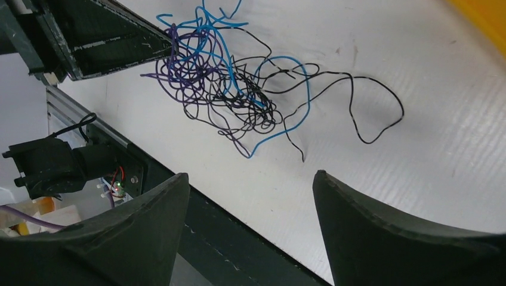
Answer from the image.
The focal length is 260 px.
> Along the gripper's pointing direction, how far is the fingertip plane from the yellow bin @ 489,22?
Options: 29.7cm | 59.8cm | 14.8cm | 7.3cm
7.3cm
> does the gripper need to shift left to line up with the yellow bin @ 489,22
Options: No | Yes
No
